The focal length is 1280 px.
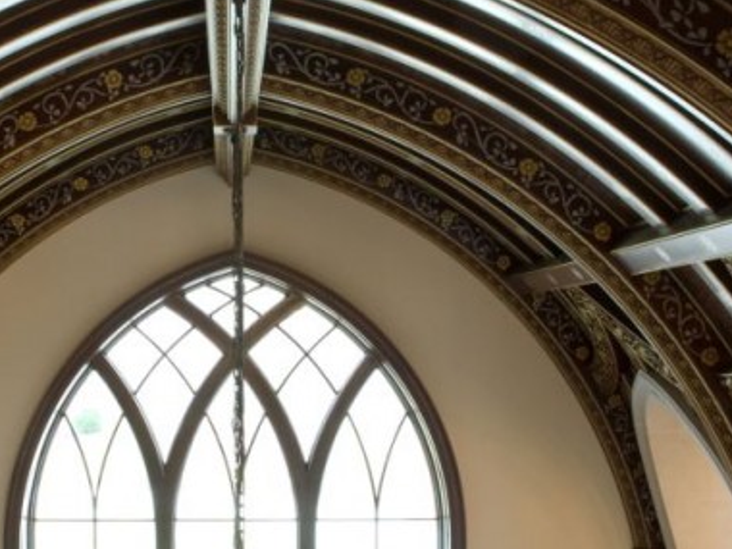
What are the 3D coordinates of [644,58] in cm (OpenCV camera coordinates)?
(83, -64, 398)

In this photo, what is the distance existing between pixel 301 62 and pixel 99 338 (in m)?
3.35

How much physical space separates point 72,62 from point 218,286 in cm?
389

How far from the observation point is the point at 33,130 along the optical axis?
20.8 ft

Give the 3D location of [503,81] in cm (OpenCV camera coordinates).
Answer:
(60, -84, 576)

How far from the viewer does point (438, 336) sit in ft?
30.7

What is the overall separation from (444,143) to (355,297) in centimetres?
299

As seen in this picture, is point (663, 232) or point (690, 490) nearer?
point (663, 232)

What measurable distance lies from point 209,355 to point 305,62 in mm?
3474

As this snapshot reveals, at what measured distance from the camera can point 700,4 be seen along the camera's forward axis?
397 cm

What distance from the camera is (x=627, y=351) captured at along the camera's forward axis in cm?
812

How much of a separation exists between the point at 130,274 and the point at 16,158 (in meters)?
2.97

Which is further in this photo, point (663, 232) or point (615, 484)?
point (615, 484)

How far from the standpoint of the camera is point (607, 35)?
3990 millimetres

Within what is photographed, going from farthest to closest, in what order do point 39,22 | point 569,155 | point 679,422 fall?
point 679,422 → point 569,155 → point 39,22

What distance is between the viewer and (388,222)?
9339 millimetres

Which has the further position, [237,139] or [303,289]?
[303,289]

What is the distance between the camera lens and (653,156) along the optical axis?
5.06m

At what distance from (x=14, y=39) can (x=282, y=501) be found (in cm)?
540

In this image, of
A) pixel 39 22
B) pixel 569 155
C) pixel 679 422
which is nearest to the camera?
pixel 39 22

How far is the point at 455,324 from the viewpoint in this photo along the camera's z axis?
9.37 meters

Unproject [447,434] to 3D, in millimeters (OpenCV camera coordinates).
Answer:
(588, 1161, 9369)

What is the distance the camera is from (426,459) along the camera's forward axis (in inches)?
378
